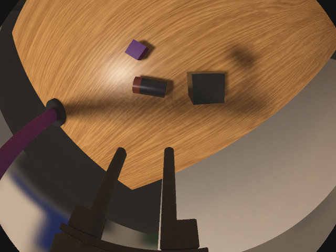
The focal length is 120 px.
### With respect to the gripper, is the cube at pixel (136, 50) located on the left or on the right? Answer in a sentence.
Aligning the TCP with the cube at pixel (136, 50) requires a shift to the left.

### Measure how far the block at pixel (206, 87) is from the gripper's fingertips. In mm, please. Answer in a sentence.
The straight-line distance between the gripper tips and the block at pixel (206, 87) is 132 mm.

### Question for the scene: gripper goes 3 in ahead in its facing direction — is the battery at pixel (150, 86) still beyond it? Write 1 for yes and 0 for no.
1

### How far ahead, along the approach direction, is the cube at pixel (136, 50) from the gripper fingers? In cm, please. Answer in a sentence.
The cube at pixel (136, 50) lies ahead of the gripper tips, along the gripper axis, by 12.5 cm.

